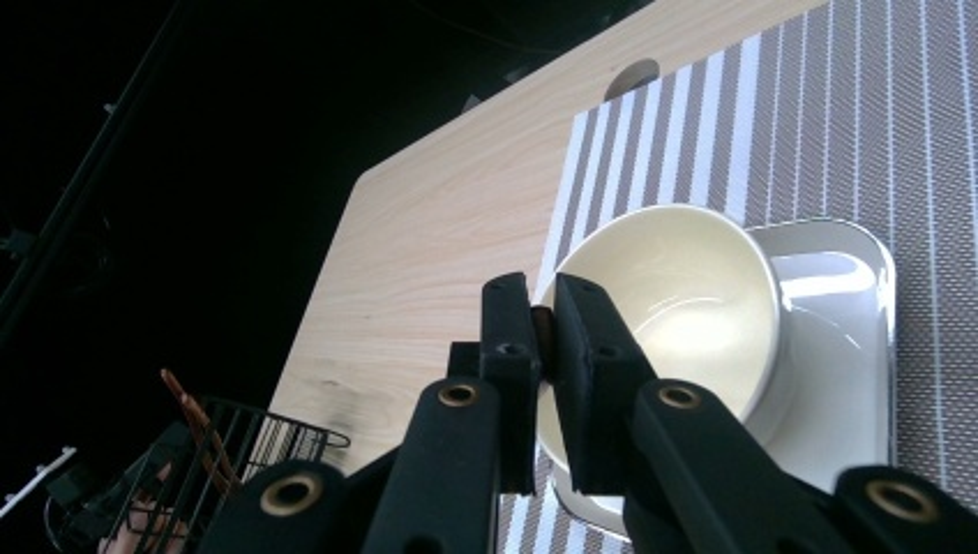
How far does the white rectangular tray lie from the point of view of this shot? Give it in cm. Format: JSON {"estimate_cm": 21.8}
